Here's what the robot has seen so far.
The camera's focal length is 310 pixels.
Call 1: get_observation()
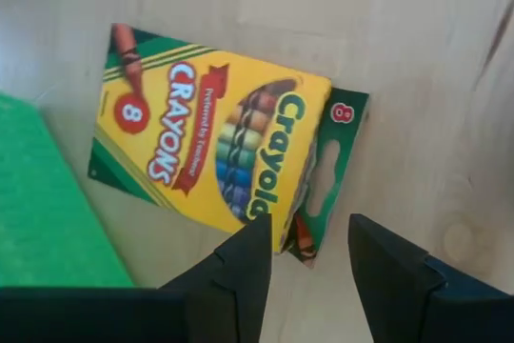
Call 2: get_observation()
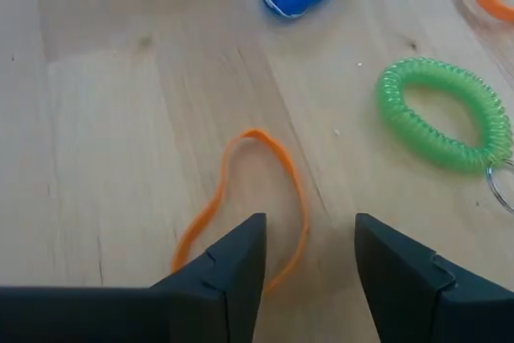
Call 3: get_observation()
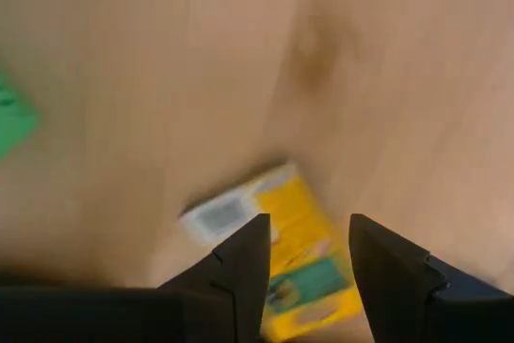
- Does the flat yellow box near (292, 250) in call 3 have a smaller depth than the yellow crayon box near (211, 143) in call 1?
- No
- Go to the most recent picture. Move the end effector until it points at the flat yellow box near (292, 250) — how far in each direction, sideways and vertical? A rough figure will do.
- Left by 0 inches, then down by 2 inches
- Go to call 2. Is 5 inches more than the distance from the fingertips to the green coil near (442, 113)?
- Yes
